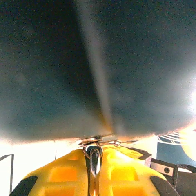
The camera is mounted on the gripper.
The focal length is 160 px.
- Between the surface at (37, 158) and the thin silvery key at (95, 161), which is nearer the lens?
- The thin silvery key at (95, 161).
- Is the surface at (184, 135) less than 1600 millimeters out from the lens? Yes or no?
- Yes.
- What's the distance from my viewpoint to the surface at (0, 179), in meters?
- 0.143 meters.
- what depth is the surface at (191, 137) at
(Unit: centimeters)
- 63.6 centimeters.
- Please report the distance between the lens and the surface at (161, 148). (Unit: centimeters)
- 66.1 centimeters.
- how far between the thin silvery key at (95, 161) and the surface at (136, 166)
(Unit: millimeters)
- 19 millimeters.
